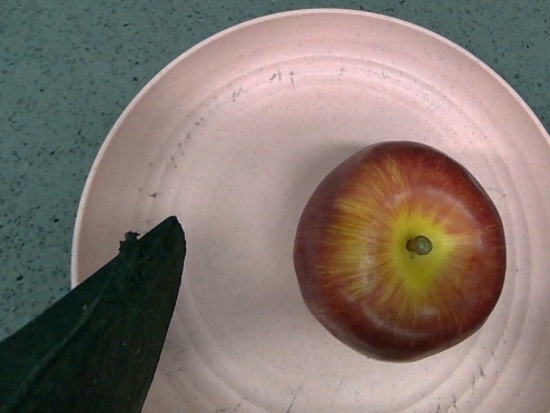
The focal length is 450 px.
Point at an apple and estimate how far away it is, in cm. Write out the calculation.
Location: (402, 252)
Endpoints: (325, 177), (477, 329)
Apparent size = √((477 - 325)² + (329 - 177)²) = 215 px
True size ≈ 7.4 cm
Depth = focal length × true size / apparent size = 450 × 7.4 / 215 = 15.5 cm
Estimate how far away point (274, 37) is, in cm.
22.5
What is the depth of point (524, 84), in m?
0.270
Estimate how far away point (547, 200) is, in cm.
21.9
